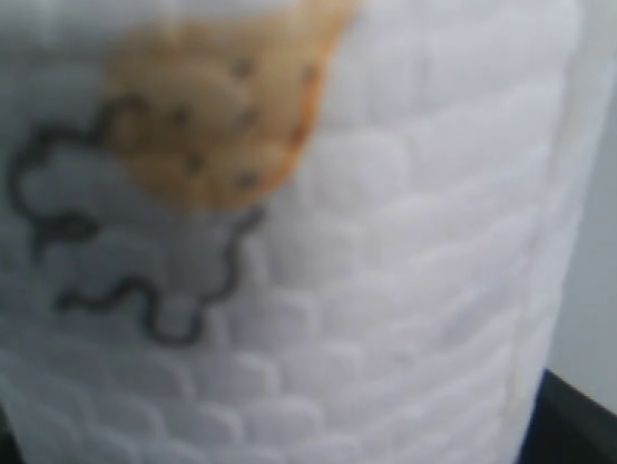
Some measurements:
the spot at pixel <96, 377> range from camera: 6 centimetres
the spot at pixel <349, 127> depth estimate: 5 centimetres
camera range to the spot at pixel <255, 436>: 6 centimetres
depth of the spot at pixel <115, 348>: 5 centimetres
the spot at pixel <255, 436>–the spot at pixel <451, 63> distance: 4 centimetres
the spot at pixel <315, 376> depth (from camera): 6 centimetres
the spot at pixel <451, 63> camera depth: 5 centimetres
